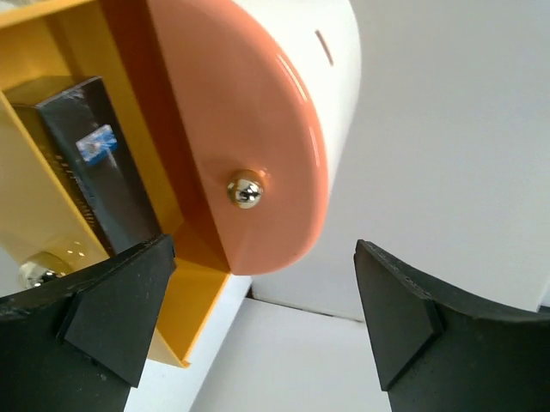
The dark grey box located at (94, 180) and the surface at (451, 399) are 18 cm apart.
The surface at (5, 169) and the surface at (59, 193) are 2 cm apart.
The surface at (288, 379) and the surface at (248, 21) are 70 cm apart.
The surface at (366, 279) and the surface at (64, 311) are 10 cm apart.
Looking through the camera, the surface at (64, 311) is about 8 cm away.
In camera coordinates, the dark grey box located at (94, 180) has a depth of 18 cm.
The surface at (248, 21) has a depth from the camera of 15 cm.
